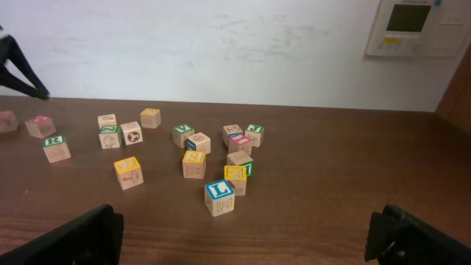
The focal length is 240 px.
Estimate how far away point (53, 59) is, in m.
0.57
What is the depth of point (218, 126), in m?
0.52
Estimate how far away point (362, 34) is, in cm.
55.6
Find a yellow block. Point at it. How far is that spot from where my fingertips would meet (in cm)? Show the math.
Where the fingertips would meet: pixel (232, 219), depth: about 9.5 cm
Yellow block: pixel (126, 165), depth: about 33.9 cm
Forward = object depth - fingertip depth = 33.9 - 9.5 = 24.4 cm
Right of the fingertips: about -15.1 cm
Down from the fingertips: about 1.3 cm
Distance = sqrt(forward^2 + right^2 + down^2) = sqrt(24.4^2 + (-15.1)^2 + 1.3^2) = 28.7 cm
